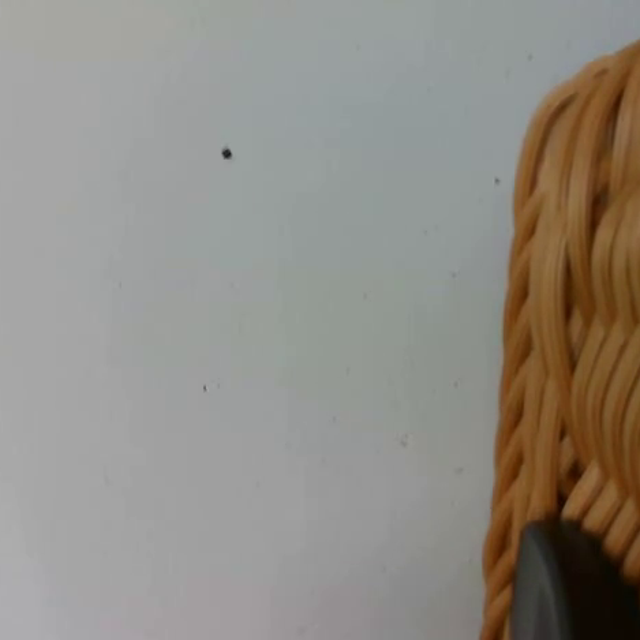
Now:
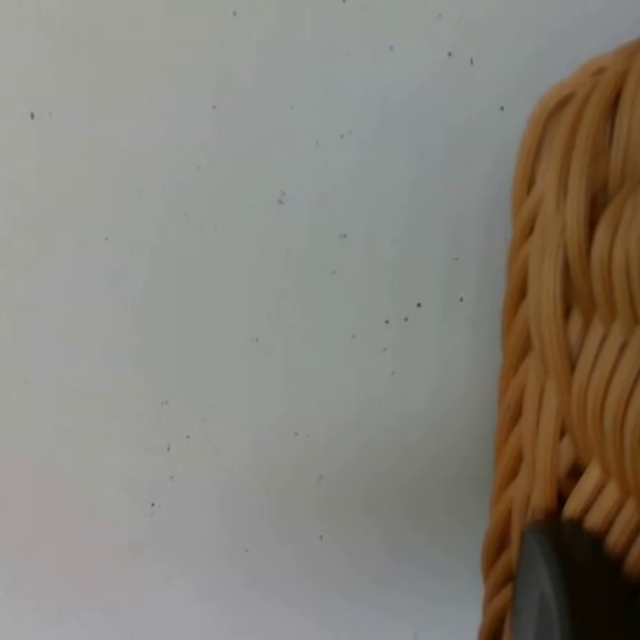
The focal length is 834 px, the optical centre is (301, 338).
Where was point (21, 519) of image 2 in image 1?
out of view
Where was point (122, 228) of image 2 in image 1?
[282, 482]
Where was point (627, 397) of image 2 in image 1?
moved
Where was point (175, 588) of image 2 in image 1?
out of view
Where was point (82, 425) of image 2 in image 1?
out of view
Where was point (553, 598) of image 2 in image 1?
on the gripper
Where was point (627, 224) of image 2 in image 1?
moved
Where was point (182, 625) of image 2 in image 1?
out of view
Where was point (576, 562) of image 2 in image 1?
on the gripper
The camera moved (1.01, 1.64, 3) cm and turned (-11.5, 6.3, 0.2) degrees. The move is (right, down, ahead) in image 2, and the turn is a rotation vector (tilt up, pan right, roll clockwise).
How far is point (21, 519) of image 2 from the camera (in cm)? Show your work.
Match in image 1: out of view, so can't triangulate
Depth by eye: about 17.7 cm
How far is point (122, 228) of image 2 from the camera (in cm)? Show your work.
Match in image 1: (282, 482)
Lens distortion: small
With the camera's turn undone = (282, 482) rotated by (11.5, -6.3, -0.2) degrees = (190, 314)
Shift in y = 314 - 228 = 86 px
Pixels from centre = 314 - 338 = -24 px
Depth = (focal length * move down - pixels from centre * move ahead) / shift = (834 * 1.64 - (-24) * 3) / 86 = (1367.76 - (-72)) / 86 = 1439.76 / 86 = 16.7 cm
